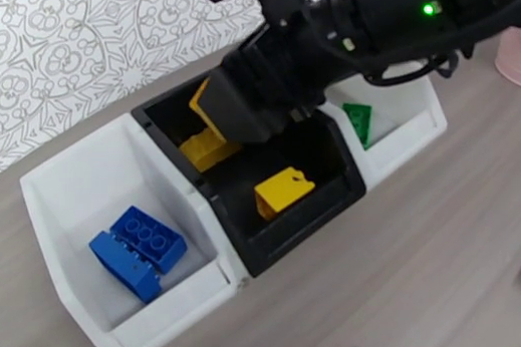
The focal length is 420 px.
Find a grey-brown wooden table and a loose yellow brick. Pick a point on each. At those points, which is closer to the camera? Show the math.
Grey-brown wooden table: pixel (405, 310), depth ≈ 30.1 cm
Loose yellow brick: pixel (284, 190), depth ≈ 34.1 cm
Depths: 30.1 < 34.1
Closer to the camera: grey-brown wooden table
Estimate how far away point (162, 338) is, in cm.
25.9
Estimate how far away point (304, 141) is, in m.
0.37
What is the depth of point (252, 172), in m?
0.40
